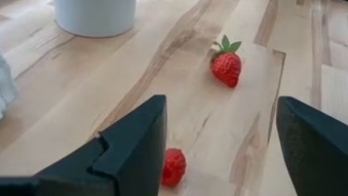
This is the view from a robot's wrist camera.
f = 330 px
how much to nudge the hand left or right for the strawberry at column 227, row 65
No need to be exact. 3 centimeters to the right
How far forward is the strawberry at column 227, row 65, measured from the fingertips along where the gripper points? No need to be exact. ~25 centimeters
